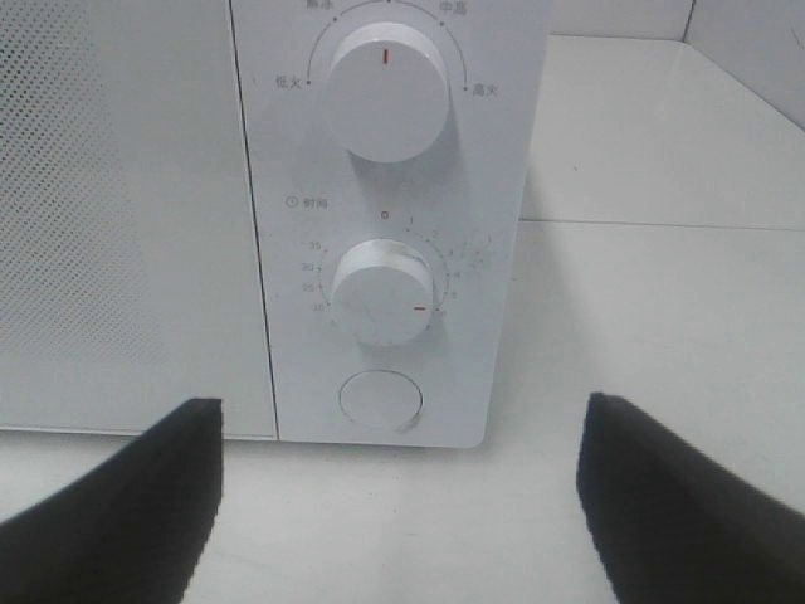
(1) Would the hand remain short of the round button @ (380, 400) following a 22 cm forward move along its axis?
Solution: no
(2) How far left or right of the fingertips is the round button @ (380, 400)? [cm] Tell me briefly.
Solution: 0.7 cm to the left, approximately.
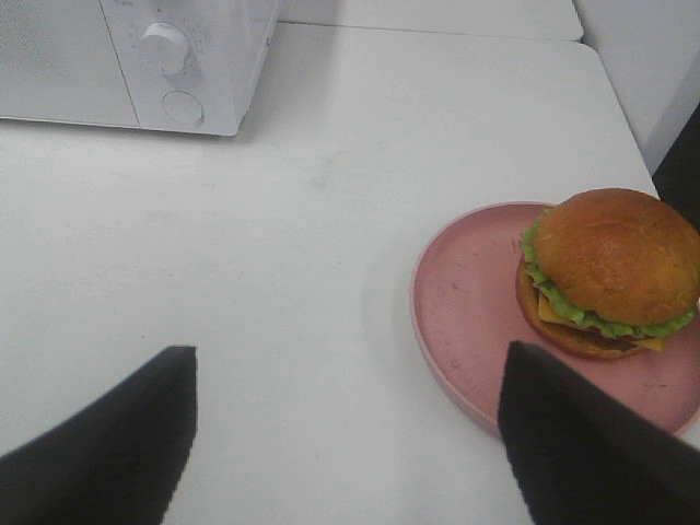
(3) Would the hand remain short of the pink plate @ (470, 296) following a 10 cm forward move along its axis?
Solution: yes
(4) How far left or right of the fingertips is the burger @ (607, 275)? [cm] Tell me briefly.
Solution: 16.1 cm to the right, approximately.
